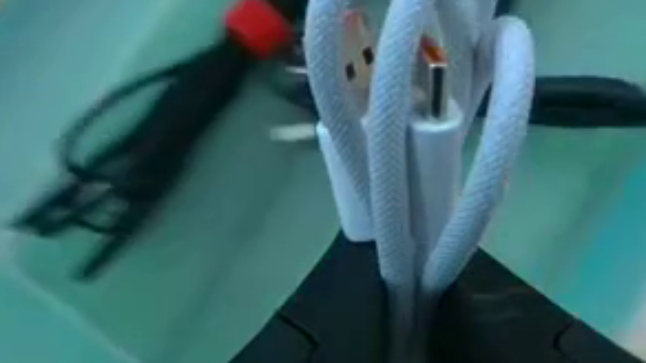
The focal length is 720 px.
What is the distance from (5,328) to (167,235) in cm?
6.7

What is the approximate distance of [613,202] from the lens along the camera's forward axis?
24.7cm

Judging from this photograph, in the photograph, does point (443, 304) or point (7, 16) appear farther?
point (7, 16)

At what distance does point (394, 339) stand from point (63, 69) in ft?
0.75

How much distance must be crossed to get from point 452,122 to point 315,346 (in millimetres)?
35

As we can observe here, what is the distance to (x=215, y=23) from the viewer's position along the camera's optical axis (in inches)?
10.90

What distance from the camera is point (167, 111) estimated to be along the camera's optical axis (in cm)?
25.2

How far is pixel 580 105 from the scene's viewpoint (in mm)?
241

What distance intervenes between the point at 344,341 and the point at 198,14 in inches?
9.03

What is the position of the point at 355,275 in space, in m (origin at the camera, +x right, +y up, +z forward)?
(0.004, -0.011, 0.086)

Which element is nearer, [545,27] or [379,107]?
[379,107]

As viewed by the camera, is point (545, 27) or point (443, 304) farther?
point (545, 27)

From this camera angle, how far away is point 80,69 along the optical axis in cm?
28.0

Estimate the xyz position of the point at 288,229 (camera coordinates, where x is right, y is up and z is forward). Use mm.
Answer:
(-12, -17, 262)

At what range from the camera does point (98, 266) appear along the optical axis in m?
0.26

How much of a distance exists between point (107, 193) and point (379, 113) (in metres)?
0.19

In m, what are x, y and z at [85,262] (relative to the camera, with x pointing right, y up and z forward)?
(-0.087, -0.029, 0.266)

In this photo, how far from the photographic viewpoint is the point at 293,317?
7.5 centimetres

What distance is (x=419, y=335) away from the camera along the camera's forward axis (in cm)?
9.1

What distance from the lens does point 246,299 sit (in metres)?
0.26

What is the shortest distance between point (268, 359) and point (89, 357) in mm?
215
